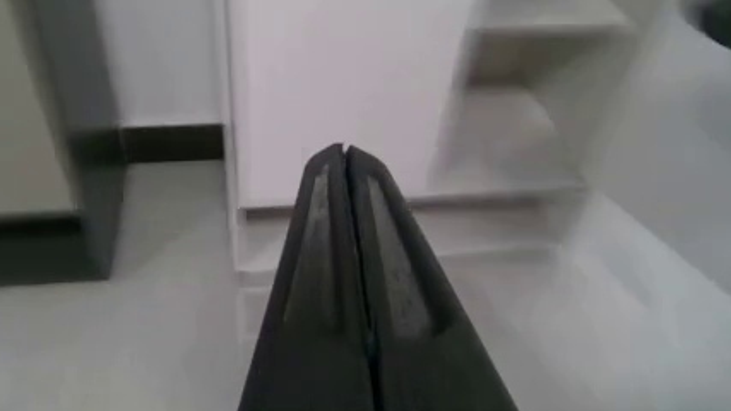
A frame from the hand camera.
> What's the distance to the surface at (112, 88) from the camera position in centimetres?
Depth: 78.0 cm.
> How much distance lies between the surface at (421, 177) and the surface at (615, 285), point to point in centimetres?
About 34.6 cm.
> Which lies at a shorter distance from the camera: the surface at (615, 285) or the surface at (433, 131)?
That's the surface at (433, 131).
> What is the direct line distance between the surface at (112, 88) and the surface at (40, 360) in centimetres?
Estimated: 38.9 cm.
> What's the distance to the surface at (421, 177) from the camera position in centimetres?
69.2 cm from the camera.
